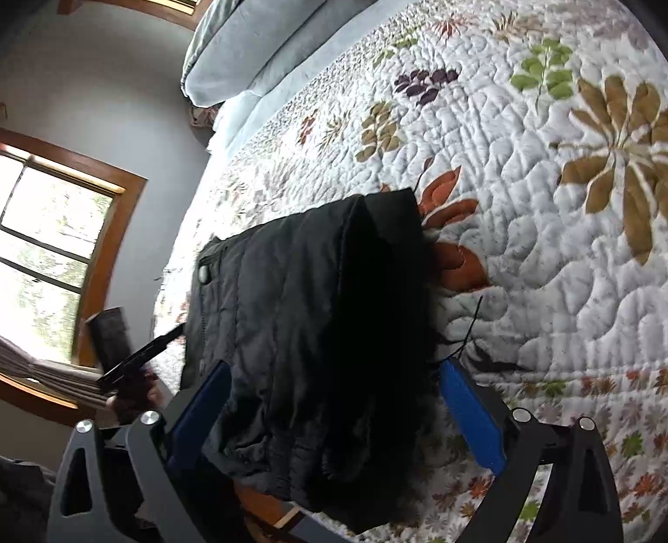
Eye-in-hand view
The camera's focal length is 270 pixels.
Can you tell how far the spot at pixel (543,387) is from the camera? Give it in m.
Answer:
0.092 meters.
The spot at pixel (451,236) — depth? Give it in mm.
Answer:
158 millimeters.
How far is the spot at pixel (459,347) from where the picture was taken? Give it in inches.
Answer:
5.3 inches.
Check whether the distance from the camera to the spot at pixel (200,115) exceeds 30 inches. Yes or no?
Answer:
Yes.
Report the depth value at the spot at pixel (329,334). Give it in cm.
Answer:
11.5 centimeters.
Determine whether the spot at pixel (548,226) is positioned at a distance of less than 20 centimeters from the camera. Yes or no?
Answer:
Yes.
